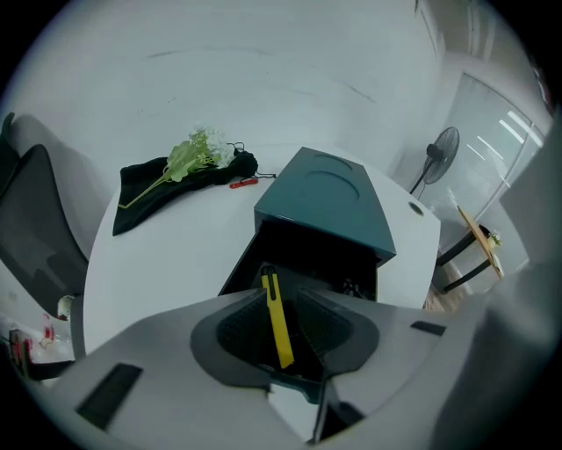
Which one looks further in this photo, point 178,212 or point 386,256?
point 178,212

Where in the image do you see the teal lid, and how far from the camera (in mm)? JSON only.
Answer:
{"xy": [328, 206], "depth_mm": 148}

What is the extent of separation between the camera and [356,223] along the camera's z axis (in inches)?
5.32

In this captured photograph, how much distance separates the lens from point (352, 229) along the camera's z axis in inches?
5.05

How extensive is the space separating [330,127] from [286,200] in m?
0.65

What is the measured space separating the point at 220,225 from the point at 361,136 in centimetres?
99.7

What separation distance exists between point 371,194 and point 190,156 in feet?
1.12

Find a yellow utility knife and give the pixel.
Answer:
(279,321)

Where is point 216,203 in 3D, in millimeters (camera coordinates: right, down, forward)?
(-117, -40, 228)

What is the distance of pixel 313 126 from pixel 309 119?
38 millimetres

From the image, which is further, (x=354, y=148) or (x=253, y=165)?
(x=354, y=148)

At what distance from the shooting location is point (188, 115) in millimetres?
261

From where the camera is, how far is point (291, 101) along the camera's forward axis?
1.232ft

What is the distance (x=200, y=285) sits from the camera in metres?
0.14

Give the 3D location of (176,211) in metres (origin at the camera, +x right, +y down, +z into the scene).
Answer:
(-0.186, -0.025, 0.202)

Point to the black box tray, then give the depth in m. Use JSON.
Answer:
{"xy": [249, 264], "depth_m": 0.131}

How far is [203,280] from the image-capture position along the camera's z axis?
0.14 m

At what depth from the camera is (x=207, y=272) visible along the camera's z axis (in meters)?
0.15

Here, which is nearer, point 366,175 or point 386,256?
point 386,256

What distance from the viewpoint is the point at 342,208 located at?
0.487 feet
